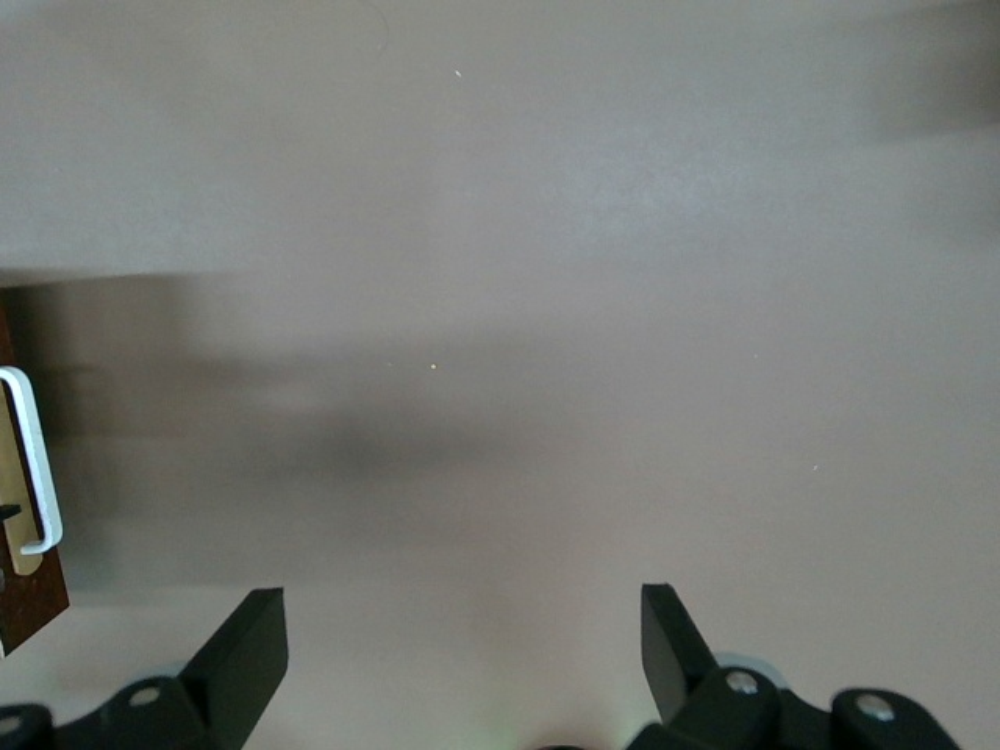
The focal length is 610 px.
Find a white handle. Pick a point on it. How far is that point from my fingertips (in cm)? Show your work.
Where the fingertips would meet: pixel (464, 597), depth ≈ 16.4 cm
White handle: pixel (25, 410), depth ≈ 50.4 cm
Forward = object depth - fingertip depth = 50.4 - 16.4 = 34.0 cm
Right of the fingertips ≈ -39.2 cm
Down from the fingertips ≈ -3.2 cm
Straight-line distance = sqrt(forward^2 + right^2 + down^2) = sqrt(34.0^2 + (-39.2)^2 + (-3.2)^2) = 52.0 cm
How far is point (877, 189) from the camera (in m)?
0.533
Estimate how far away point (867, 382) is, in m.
0.569
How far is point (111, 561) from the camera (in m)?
0.697
